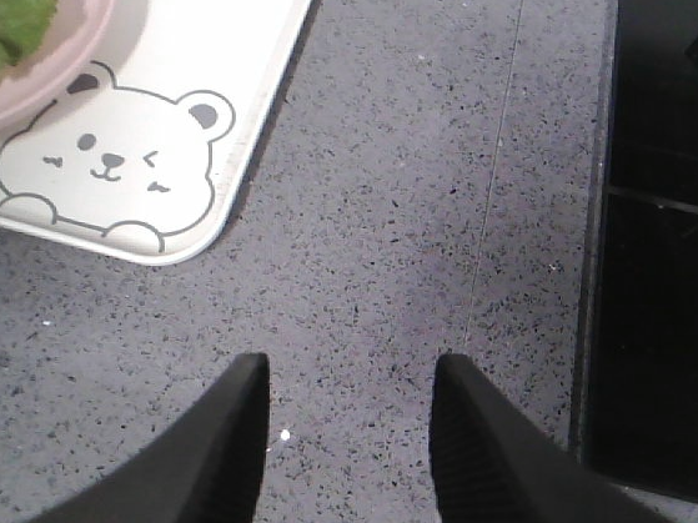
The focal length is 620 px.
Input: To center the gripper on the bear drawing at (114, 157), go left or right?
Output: Left
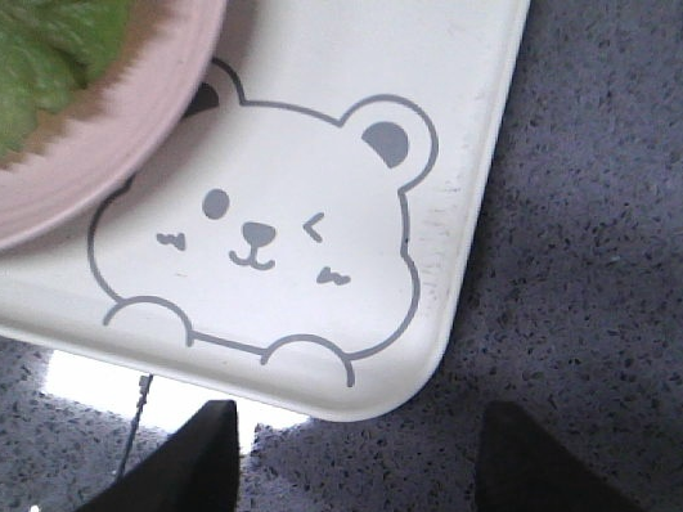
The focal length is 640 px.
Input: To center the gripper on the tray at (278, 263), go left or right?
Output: Left
